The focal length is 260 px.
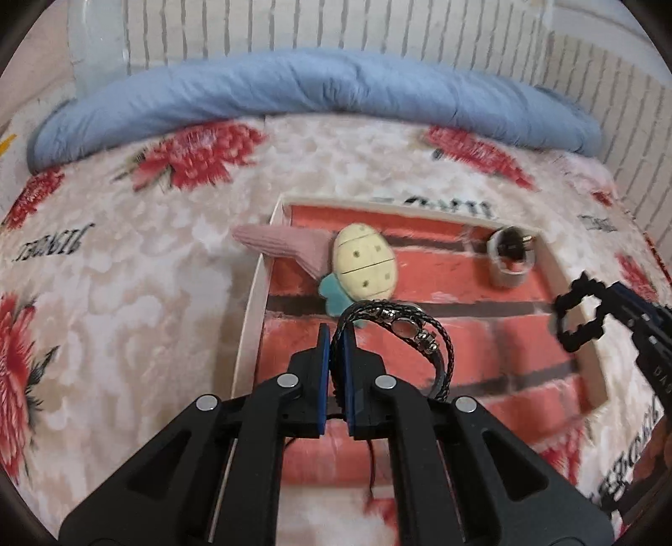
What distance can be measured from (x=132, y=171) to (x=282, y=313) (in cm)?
40.9

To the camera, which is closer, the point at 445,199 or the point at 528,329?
the point at 528,329

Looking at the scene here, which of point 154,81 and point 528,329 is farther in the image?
point 154,81

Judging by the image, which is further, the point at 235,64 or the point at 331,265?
the point at 235,64

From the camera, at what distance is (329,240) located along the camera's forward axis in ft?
0.649

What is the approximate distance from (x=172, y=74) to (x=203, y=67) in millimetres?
83

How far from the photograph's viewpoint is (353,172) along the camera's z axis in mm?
342

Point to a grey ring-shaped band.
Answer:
(510,268)

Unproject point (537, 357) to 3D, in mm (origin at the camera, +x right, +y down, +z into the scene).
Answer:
(194, 87, 182)

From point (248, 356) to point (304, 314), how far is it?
0.059 meters

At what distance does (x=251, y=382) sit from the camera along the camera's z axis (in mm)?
148

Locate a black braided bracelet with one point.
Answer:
[420,332]

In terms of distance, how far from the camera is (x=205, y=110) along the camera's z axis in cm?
42.4

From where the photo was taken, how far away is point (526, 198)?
1.188 ft

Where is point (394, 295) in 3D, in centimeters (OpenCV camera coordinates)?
(5.0, 2.4, 21.6)

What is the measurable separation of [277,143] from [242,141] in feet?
0.232

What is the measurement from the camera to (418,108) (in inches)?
19.68

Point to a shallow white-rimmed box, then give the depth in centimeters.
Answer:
(252, 302), 16.5 centimeters

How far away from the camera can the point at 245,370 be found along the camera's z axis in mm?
142

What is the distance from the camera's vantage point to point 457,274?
239 millimetres
